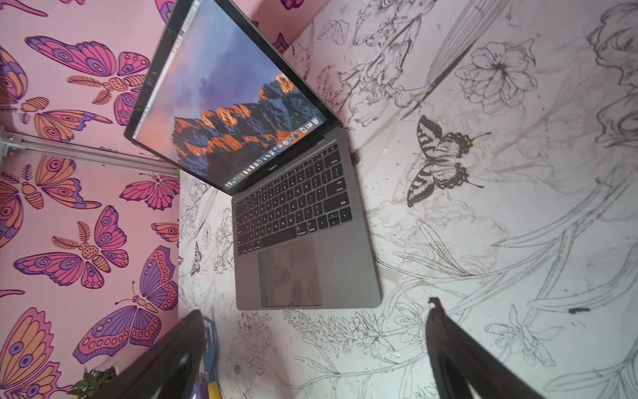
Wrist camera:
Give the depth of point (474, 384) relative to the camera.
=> 0.068 meters
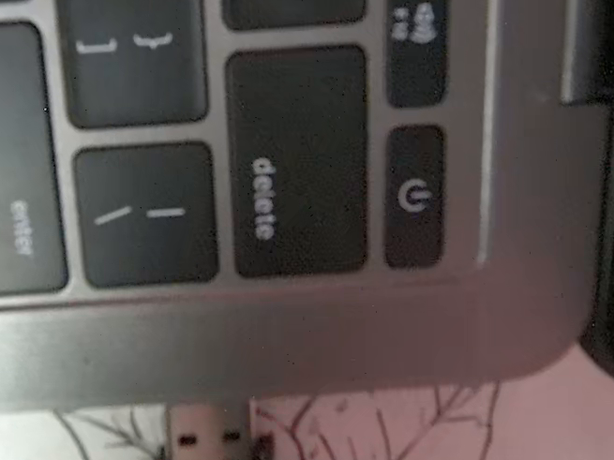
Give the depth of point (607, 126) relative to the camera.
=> 0.078 meters
